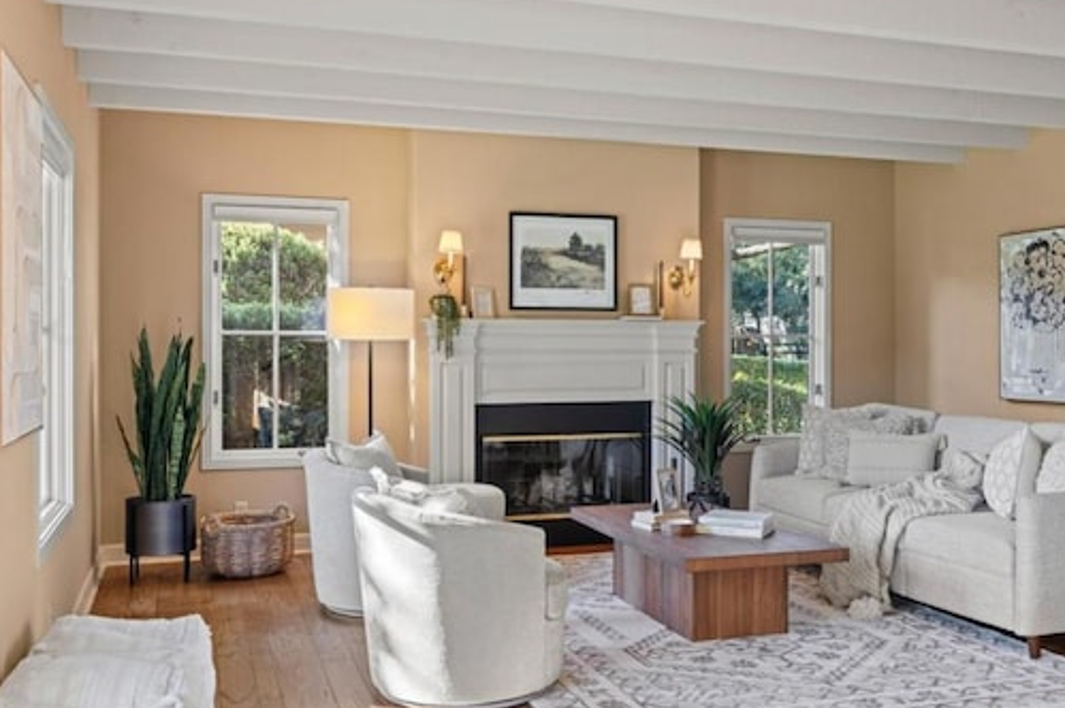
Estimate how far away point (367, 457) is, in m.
5.135
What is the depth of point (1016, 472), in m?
4.887
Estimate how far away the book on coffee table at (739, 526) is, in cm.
487.9
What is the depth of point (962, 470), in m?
5.309
